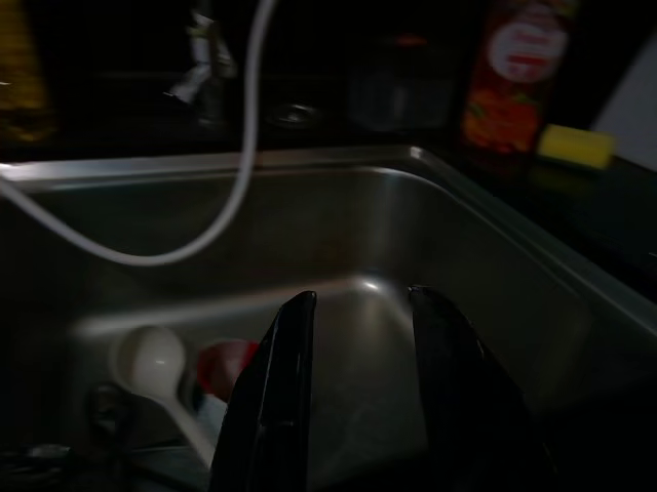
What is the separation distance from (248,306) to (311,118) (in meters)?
0.250

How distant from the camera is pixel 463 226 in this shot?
434 mm

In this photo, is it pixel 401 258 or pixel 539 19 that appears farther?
pixel 401 258

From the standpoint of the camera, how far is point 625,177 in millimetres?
449

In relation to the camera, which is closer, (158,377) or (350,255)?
(158,377)

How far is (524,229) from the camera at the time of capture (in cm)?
38.1

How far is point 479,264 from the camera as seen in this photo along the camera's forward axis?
1.352 ft

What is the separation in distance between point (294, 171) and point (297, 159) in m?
0.016

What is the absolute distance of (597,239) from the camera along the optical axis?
336mm

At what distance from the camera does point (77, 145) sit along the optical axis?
0.420 meters

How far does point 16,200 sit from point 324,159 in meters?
0.313

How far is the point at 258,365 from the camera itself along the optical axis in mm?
76

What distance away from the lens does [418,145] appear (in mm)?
527

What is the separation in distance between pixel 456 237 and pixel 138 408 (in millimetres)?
374

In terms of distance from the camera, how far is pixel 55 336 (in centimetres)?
44.3

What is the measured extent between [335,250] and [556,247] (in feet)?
0.867

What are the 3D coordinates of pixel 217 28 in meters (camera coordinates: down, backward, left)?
(-0.210, -0.412, 0.114)

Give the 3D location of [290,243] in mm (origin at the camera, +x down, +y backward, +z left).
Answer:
(9, -515, 50)

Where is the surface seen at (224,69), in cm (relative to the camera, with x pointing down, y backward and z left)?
(-16.8, -41.2, 10.6)

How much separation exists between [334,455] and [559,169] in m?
0.387
